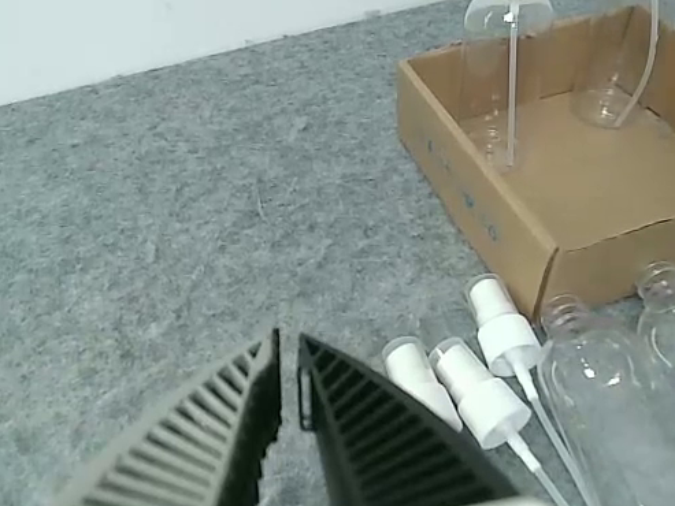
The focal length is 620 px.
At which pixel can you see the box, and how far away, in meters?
(622,172), 0.379 meters

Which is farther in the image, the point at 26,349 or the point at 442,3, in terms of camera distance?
the point at 442,3

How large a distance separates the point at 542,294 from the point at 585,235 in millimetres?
85

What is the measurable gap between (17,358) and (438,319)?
0.705 ft

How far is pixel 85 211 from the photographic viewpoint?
0.39m

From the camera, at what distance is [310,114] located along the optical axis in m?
0.44

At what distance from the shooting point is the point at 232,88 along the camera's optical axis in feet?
1.54

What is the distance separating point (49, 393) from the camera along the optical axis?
30.2cm

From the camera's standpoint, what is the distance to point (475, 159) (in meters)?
0.31

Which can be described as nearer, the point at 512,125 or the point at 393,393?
the point at 393,393

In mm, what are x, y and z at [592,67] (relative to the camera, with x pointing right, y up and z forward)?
(172, 125, 414)

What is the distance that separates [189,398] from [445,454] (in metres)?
0.04

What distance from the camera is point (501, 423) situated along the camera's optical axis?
248 mm

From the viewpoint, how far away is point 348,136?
41.8 centimetres

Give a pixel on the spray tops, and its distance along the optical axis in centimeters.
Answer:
[456, 376], 26.9 centimeters

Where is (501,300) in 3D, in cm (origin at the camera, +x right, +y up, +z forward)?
(7.9, -2.3, 29.6)

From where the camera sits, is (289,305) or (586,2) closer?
(289,305)

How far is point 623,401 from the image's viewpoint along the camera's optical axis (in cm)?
25.9

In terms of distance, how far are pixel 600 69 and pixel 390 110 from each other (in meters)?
0.14
